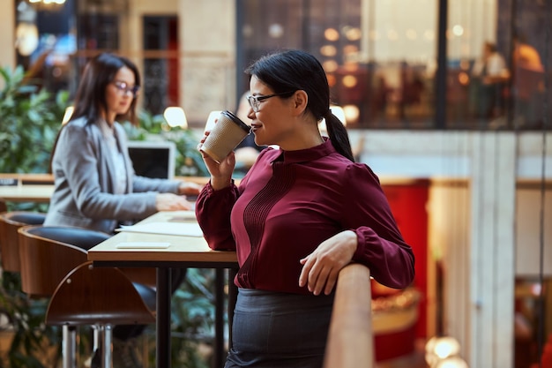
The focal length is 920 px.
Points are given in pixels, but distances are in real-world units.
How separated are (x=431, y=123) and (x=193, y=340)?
884cm

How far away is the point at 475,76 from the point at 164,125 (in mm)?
7916

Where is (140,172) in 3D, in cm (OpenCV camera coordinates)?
(-65, -6, 441)

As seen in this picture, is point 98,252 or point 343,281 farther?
point 98,252

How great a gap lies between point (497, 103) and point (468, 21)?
189 cm

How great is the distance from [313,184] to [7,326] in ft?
11.2

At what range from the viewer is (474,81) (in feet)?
44.0

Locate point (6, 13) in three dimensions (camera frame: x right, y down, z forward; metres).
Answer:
(-3.99, -2.52, 13.61)

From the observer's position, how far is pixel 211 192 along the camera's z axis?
2.33 metres

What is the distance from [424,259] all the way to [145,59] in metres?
6.73

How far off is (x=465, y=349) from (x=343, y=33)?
5311 mm

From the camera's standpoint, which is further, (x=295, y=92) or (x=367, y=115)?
(x=367, y=115)

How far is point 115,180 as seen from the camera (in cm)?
357

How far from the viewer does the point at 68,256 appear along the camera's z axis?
3.04 m

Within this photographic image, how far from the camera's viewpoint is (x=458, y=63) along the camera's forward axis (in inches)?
542

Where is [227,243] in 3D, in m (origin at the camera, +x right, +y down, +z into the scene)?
(-0.12, 0.15, 2.38)

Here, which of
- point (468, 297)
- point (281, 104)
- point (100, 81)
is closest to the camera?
point (281, 104)

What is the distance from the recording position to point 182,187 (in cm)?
369

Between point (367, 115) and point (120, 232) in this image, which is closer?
point (120, 232)

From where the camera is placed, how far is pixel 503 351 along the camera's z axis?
12.5m

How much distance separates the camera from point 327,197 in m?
2.04

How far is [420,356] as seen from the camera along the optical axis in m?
17.8

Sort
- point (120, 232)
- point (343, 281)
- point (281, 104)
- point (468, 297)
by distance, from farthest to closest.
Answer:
point (468, 297)
point (120, 232)
point (281, 104)
point (343, 281)
